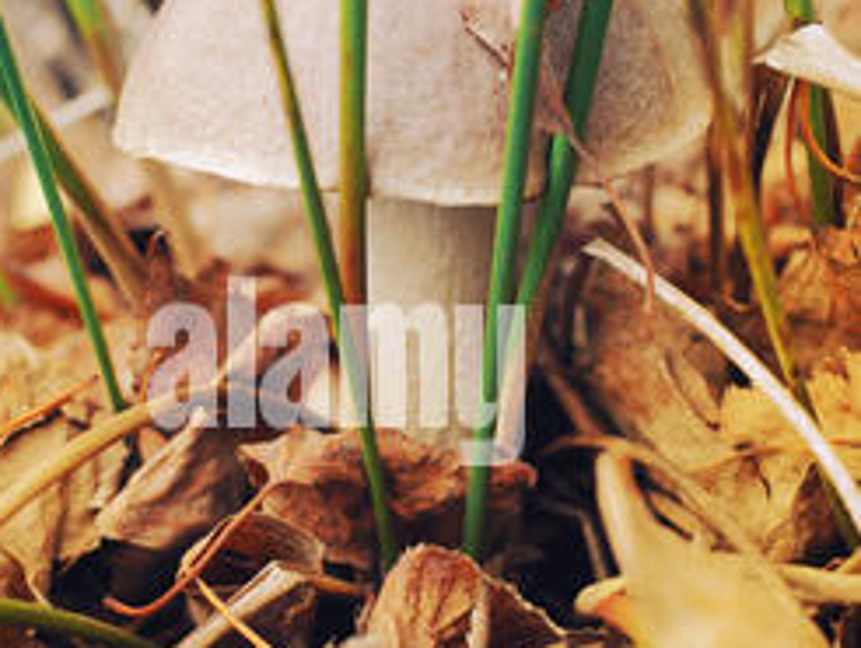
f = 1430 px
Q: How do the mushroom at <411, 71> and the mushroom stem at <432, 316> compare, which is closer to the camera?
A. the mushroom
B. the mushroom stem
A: A. the mushroom
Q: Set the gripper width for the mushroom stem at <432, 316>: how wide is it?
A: 1.3 centimeters
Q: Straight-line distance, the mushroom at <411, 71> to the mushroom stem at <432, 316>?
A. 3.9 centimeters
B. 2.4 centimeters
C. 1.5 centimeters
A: A. 3.9 centimeters
